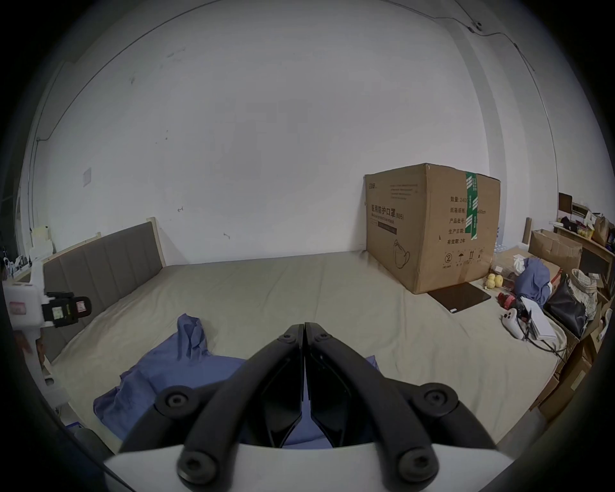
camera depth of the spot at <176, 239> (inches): 44
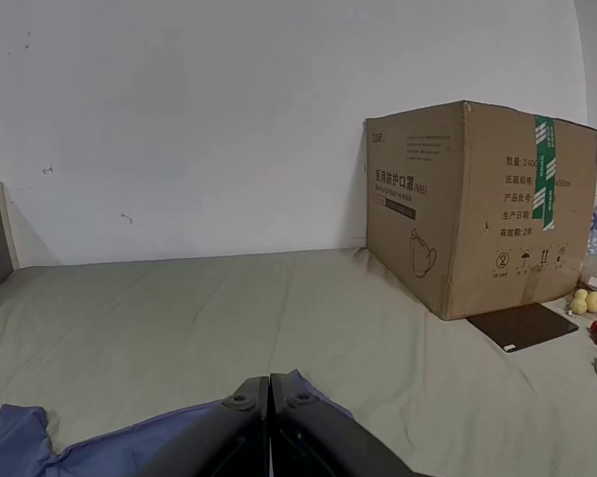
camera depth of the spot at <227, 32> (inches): 39
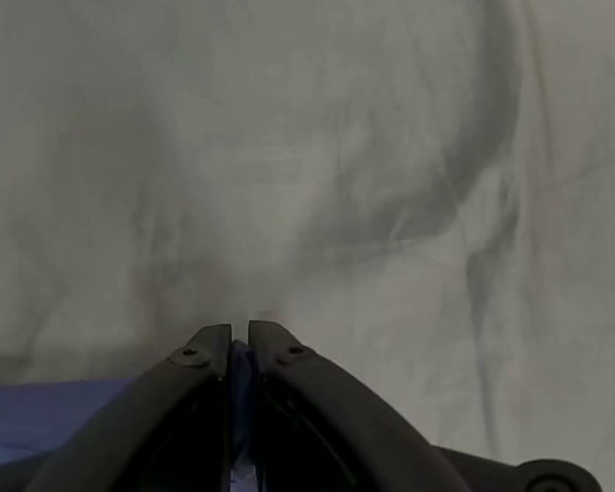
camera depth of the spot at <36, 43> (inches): 6
